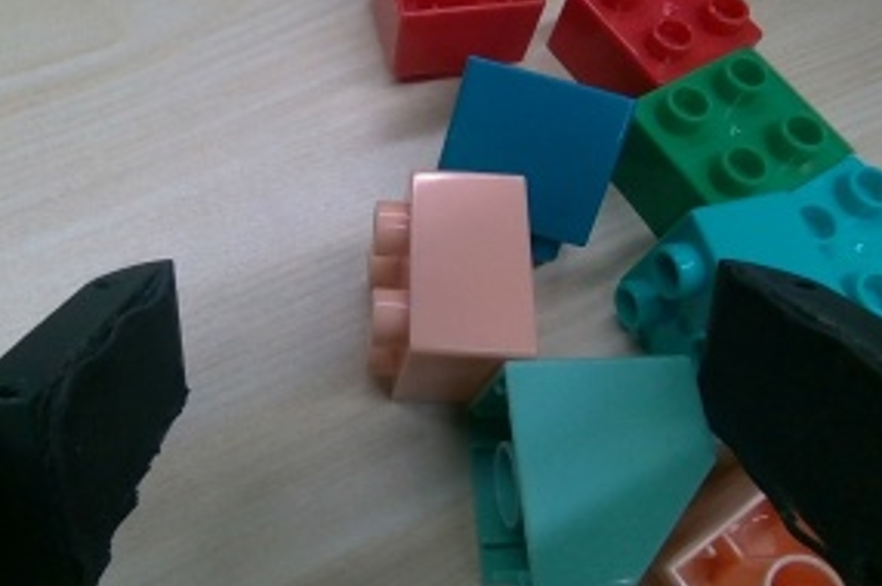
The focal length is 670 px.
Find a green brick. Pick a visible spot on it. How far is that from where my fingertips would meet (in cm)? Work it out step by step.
Where the fingertips would meet: at (439, 310), depth ~ 11.4 cm
Green brick: at (729, 140), depth ~ 13.3 cm
Forward = object depth - fingertip depth = 13.3 - 11.4 = 1.9 cm
Right of the fingertips ~ 6.0 cm
Down from the fingertips ~ -3.3 cm
Straight-line distance = sqrt(forward**2 + right**2 + down**2) = sqrt(1.9**2 + 6.0**2 + (-3.3)**2) = 7.1 cm
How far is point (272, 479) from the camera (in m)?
0.12
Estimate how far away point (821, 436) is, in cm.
7.1
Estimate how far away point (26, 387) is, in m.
0.06
